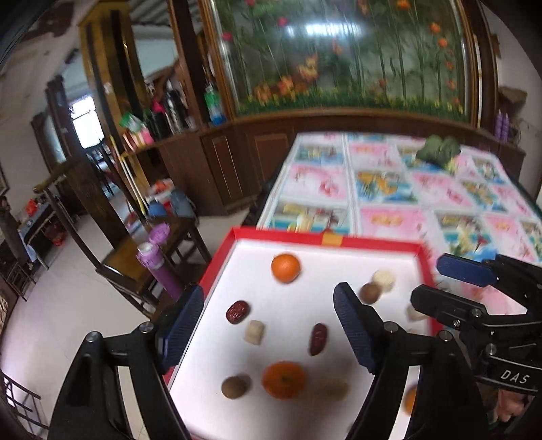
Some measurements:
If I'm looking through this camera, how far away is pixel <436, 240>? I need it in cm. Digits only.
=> 24.7
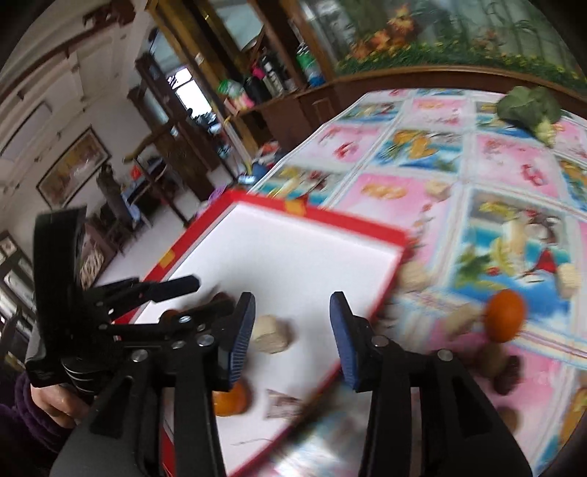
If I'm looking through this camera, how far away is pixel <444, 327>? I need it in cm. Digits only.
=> 10.8
